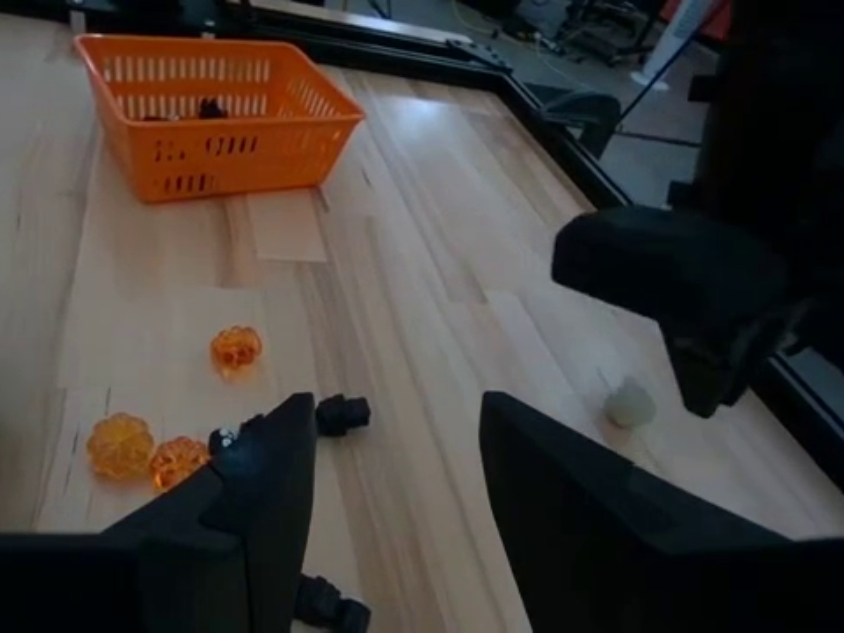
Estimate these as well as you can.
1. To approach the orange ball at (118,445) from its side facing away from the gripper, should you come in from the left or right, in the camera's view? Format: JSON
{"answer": "left"}
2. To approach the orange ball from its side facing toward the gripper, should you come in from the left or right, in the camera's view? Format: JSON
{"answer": "right"}
